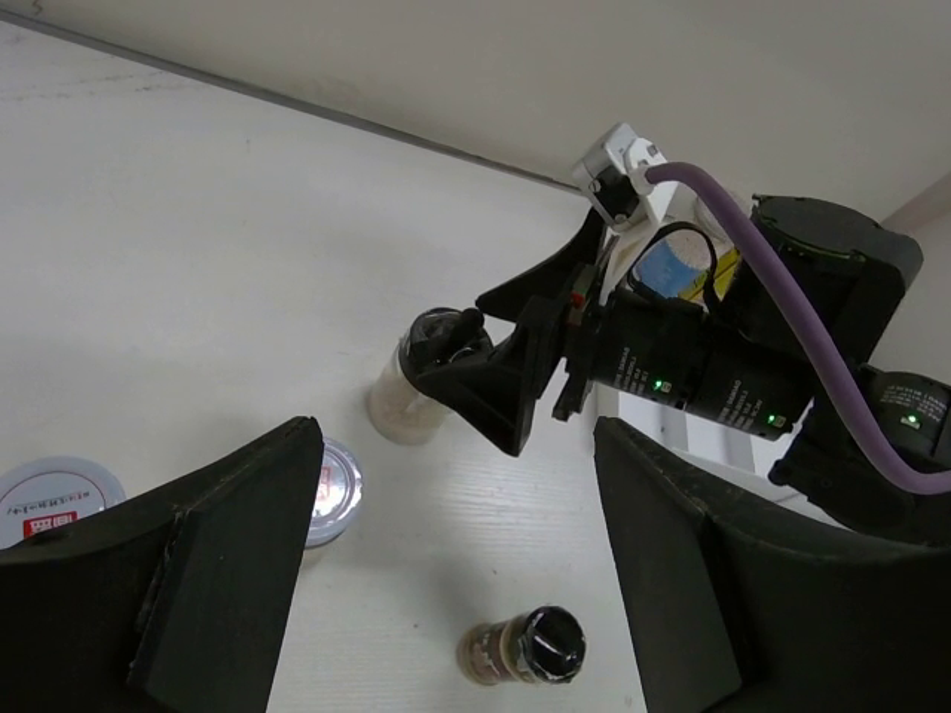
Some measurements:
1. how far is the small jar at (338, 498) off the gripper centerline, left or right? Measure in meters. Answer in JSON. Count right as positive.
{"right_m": -0.073}
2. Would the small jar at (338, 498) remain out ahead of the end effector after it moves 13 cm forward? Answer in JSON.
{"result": false}
